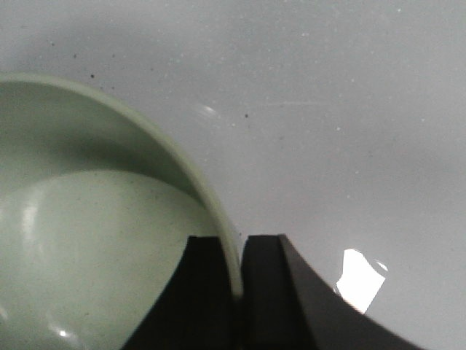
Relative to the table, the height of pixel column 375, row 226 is 0 millimetres.
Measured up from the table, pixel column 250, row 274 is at 66 millimetres.
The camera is 154 millimetres above the table.
